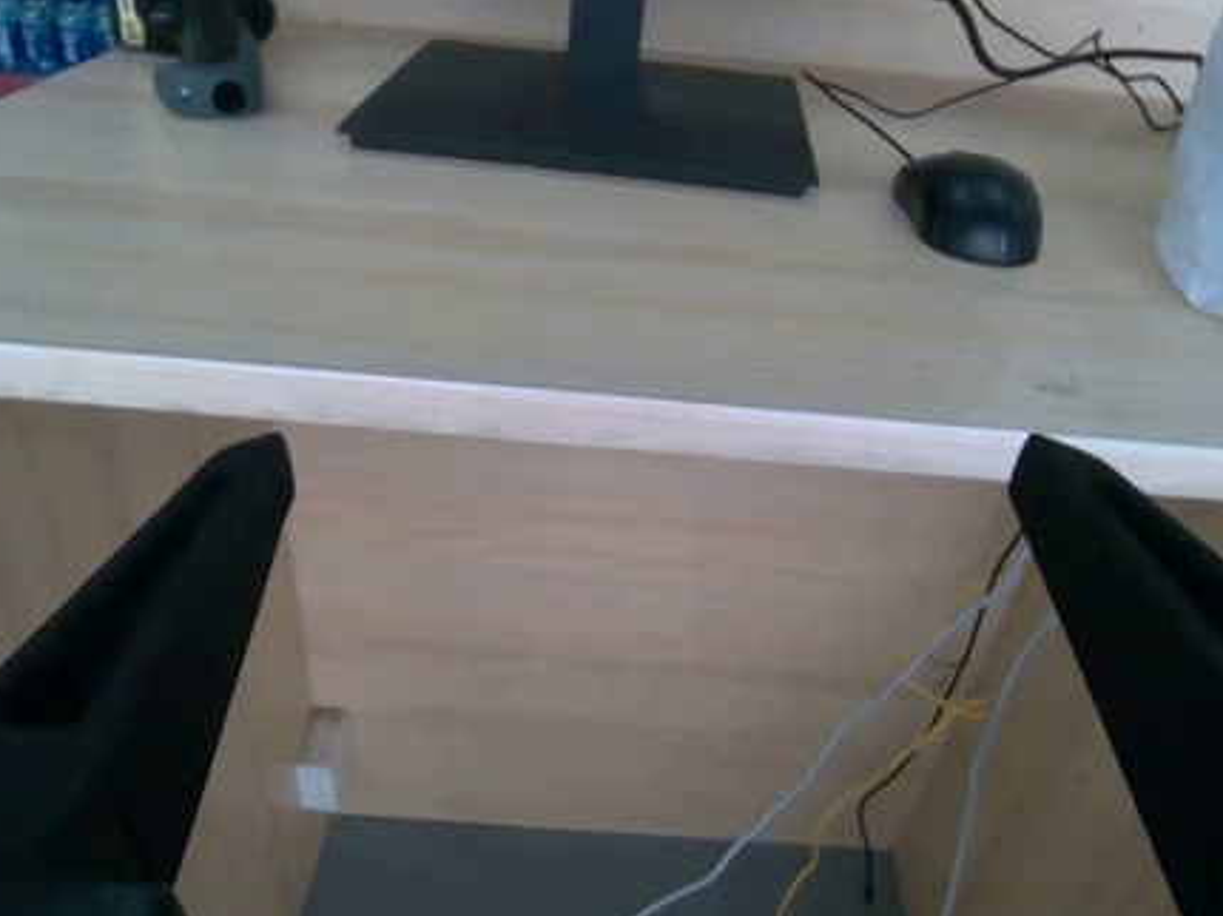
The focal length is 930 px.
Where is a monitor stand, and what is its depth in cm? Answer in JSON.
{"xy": [601, 112], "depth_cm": 46.2}
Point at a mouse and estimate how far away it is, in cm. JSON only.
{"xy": [968, 197], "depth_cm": 37.2}
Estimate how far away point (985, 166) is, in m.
0.379
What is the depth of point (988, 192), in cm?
37.1
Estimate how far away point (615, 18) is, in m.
0.467
